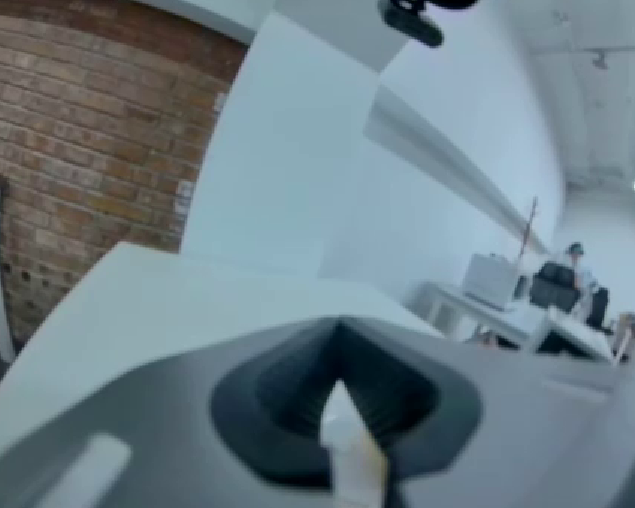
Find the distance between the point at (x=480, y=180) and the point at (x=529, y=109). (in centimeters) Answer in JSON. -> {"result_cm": 116.8}
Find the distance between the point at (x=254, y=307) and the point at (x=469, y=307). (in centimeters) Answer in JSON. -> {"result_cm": 100.6}
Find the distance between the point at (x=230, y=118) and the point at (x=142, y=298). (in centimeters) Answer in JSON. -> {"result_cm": 42.2}
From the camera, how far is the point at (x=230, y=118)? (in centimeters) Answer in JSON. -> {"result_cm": 45.9}
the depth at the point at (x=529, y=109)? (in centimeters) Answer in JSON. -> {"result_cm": 125.1}
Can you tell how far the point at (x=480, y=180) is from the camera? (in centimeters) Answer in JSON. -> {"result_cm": 117.6}
